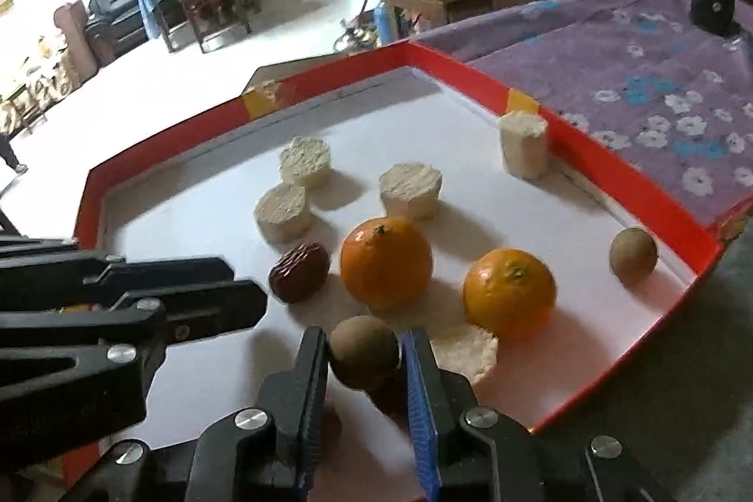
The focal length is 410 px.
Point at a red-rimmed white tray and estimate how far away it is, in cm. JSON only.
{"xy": [653, 191], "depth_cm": 14.6}
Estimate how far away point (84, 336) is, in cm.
8.4
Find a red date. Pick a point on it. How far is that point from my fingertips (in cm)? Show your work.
Where the fingertips would meet: at (361, 350), depth ≈ 12.9 cm
Red date: at (298, 272), depth ≈ 16.0 cm
Ahead = object depth - fingertip depth = 16.0 - 12.9 = 3.1 cm
Right of the fingertips ≈ -2.4 cm
Down from the fingertips ≈ -2.3 cm
Straight-line distance = sqrt(ahead^2 + right^2 + down^2) = sqrt(3.1^2 + (-2.4)^2 + (-2.3)^2) = 4.5 cm
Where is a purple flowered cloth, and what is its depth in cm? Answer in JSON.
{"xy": [686, 84], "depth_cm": 23.9}
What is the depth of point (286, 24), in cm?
267.0
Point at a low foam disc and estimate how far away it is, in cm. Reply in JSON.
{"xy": [467, 354], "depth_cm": 12.6}
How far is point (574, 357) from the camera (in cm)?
13.2
